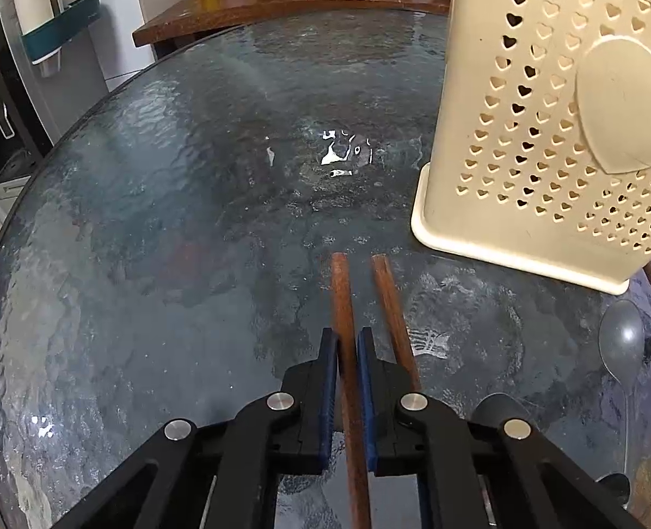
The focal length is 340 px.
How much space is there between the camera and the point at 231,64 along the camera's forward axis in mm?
292

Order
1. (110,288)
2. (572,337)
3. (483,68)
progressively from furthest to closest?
1. (110,288)
2. (572,337)
3. (483,68)

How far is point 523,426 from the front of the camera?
63 mm

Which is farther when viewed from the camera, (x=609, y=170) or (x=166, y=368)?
(x=166, y=368)

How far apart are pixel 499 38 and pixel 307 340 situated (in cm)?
12.8

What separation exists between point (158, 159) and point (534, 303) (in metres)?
0.25

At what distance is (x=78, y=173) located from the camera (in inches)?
8.42

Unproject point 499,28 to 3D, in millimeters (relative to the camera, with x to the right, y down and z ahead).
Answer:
(46, -64, 64)

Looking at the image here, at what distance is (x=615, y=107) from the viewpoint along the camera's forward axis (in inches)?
2.51

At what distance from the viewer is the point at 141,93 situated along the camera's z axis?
279 millimetres

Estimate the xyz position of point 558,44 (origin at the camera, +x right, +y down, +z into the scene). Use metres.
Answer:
(0.062, -0.060, 0.059)

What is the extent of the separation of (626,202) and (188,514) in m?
0.17

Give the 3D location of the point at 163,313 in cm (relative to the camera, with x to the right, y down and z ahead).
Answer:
(-7.8, 2.4, 14.5)

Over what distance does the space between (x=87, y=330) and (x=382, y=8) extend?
0.55 meters

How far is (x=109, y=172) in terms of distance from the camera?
209 millimetres

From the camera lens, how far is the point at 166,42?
1.822 feet

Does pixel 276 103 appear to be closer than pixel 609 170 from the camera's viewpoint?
No

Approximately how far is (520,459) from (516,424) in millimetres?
12

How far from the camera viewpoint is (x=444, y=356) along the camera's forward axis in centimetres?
12.8

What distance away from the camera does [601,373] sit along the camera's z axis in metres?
0.11

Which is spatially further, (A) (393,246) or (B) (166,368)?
(A) (393,246)

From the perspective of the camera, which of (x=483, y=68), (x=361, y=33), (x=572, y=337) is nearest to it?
(x=483, y=68)
